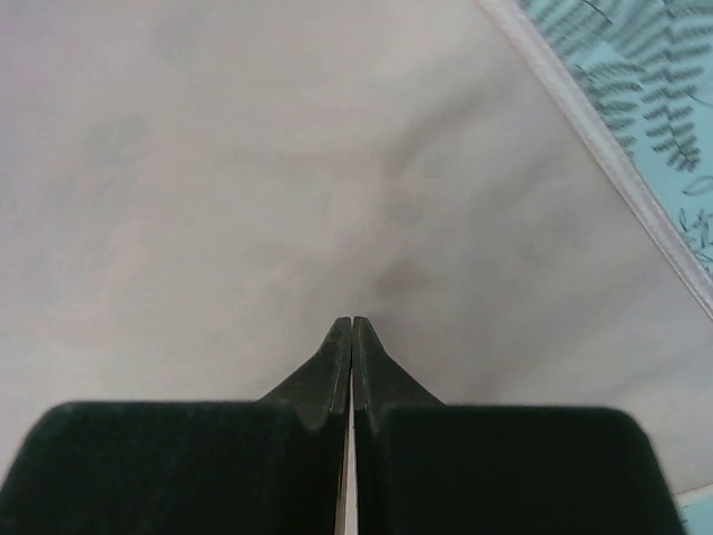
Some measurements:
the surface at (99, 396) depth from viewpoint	205 millimetres
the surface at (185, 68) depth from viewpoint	149 millimetres
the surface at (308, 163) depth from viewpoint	155 millimetres
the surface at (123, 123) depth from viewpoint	159 millimetres
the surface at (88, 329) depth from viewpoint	192 millimetres
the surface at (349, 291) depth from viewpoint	169 millimetres
